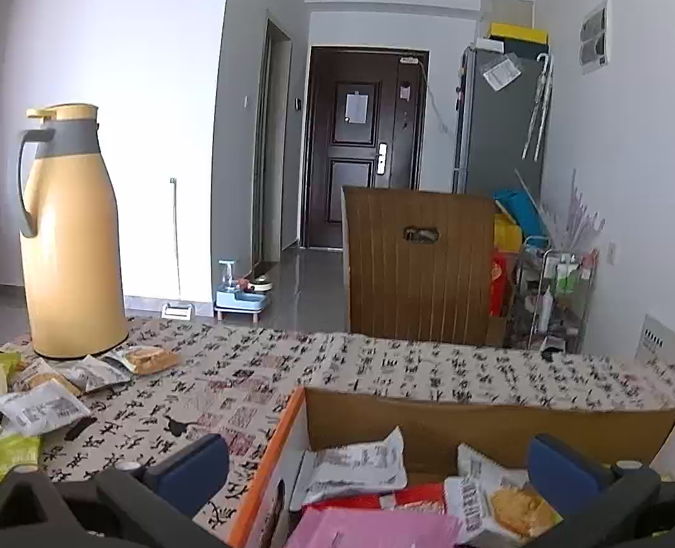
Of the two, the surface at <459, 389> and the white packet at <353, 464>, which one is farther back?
The surface at <459, 389>

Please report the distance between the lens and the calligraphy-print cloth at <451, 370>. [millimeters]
Around 537 mm

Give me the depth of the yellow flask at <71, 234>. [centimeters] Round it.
Around 49 cm

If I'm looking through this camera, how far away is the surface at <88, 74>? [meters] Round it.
Around 2.52 m

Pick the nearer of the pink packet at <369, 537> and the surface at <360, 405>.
The pink packet at <369, 537>

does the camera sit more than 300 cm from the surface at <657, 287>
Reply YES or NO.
NO

